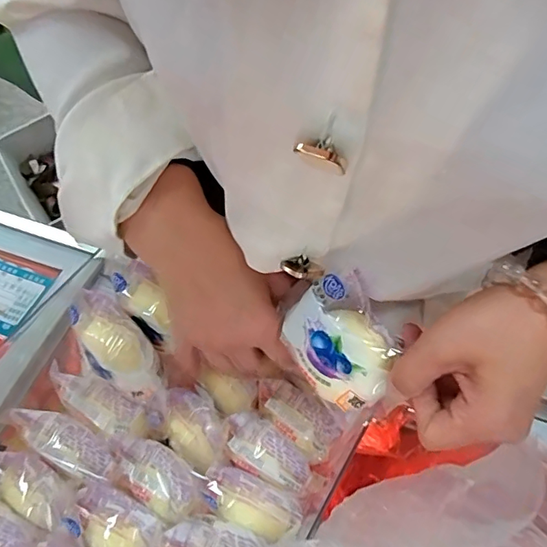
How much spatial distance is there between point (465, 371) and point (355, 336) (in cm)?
6.2

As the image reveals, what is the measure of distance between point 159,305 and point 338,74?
0.796 ft

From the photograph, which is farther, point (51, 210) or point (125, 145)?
point (51, 210)

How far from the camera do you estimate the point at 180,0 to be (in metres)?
0.186

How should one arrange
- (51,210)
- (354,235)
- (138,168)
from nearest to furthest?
(354,235), (138,168), (51,210)

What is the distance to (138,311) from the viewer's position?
1.215 feet

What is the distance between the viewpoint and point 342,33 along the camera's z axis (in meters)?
0.164

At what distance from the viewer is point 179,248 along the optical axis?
294mm

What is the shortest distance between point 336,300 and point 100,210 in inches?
5.95

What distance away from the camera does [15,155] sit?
1.078 meters

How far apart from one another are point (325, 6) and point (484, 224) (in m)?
0.110

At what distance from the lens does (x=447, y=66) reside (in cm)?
15.8

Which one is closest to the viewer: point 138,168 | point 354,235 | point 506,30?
point 506,30

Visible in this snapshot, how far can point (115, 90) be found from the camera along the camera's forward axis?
28.5 centimetres

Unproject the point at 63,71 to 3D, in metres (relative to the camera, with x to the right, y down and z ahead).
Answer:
(-0.128, -0.123, 0.292)

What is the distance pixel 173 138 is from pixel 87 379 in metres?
0.217

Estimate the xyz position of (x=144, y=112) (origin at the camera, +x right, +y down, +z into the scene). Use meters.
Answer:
(-0.077, -0.095, 0.285)

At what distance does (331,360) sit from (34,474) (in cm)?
23.6

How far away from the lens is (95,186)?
28.6 centimetres

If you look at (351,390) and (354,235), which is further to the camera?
(351,390)

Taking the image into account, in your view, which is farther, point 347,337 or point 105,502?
point 105,502

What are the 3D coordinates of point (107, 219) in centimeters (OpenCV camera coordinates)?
(-9.7, -3.2, 28.6)

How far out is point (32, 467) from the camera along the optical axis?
14.25 inches
